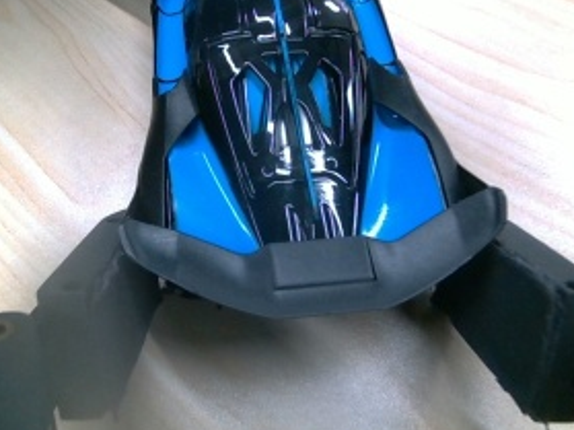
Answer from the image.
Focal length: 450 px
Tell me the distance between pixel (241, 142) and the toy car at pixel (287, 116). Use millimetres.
10 millimetres.

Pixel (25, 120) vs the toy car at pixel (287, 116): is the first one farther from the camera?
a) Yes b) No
a)

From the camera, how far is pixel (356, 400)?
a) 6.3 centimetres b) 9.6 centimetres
b)

